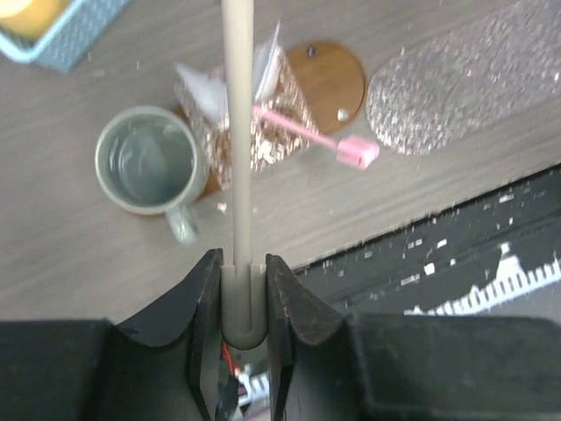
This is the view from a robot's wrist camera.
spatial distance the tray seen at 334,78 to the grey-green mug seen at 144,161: 0.226 m.
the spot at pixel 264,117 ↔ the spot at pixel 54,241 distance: 0.291 m.
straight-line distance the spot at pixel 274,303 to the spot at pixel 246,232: 0.042 m.
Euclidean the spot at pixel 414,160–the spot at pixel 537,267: 0.205 m.
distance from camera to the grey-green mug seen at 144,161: 0.395 m.
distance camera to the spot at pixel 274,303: 0.090 m.
